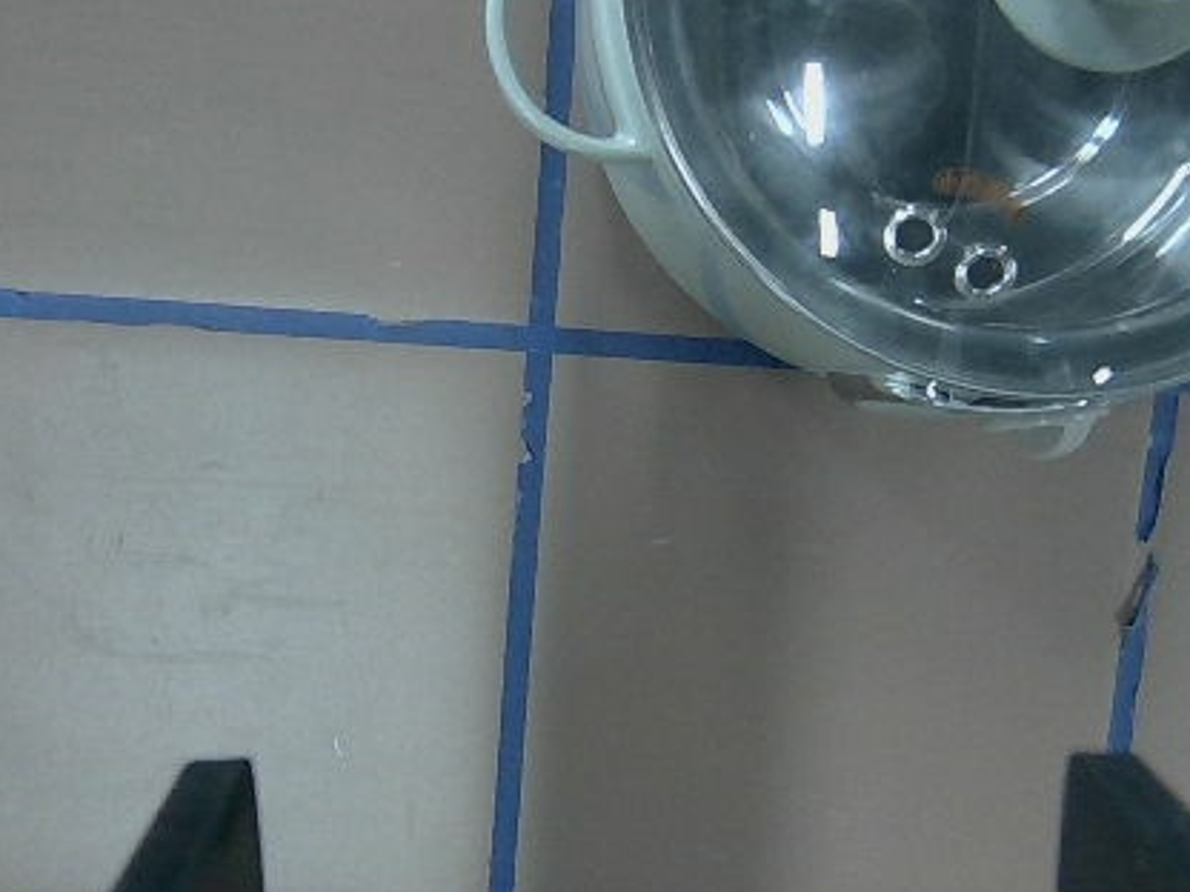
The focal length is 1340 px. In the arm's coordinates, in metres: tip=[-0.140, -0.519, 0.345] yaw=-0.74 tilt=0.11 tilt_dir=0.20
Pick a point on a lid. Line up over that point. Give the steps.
Lid: pixel (1031, 147)
Where the gripper would land: (552, 470)
Gap right in the picture ~ 0.159 m
Gap up in the picture ~ 0.110 m
Picture right, in the arm's axes = (cos(yaw), sin(yaw)) = (cos(-0.74), sin(-0.74)) = (0.738, -0.674)
Picture up, in the arm's axes = (-sin(yaw), cos(yaw)) = (0.674, 0.738)
Move = gap right * picture right + gap up * picture up = 0.159 * (0.738, -0.674) + 0.110 * (0.674, 0.738) = (0.191, -0.026) m
Goal = tip + move = (-0.140, -0.519) + (0.191, -0.026) = (0.051, -0.545) m
Distance to move = sqrt(0.191**2 + (-0.026)**2) = 0.193 m
Lined up already (within 0.02 m)? 0.193 >= 0.02, so no
